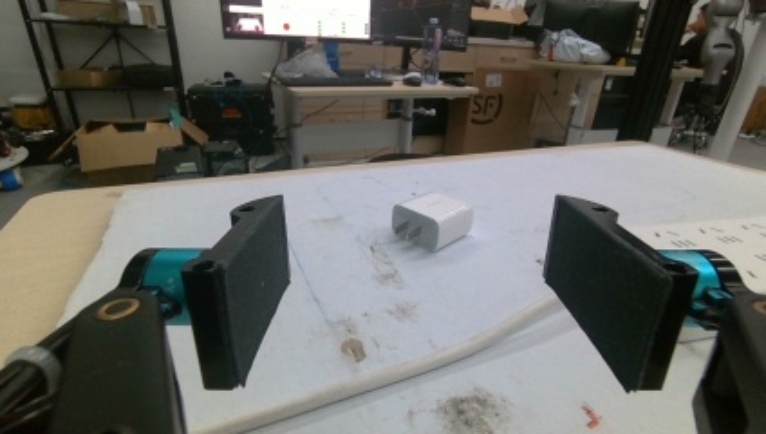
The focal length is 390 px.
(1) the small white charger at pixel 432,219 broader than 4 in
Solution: no
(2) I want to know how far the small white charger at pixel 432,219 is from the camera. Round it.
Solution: ~0.30 m
